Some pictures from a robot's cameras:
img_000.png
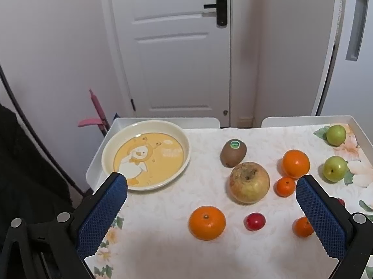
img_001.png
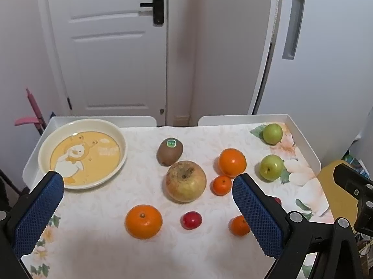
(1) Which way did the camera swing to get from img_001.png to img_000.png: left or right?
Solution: left
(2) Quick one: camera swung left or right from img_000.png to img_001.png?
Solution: right
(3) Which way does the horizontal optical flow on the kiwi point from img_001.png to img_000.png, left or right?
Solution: right
